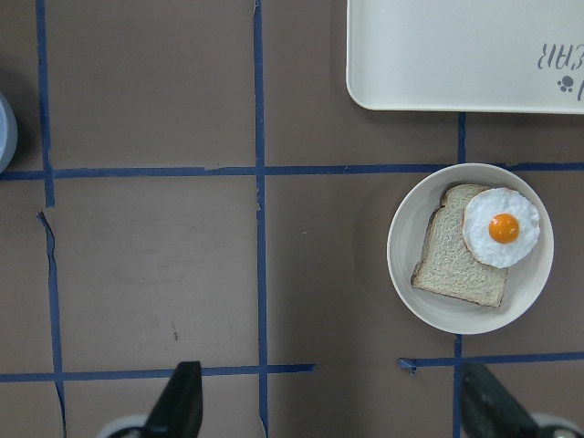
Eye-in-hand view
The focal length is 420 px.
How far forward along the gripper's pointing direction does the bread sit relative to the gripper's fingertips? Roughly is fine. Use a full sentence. Along where the gripper points, the separation between its tips and the bread is 33 centimeters.
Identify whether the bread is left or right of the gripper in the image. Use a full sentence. Measured against the claw, the bread lies right.
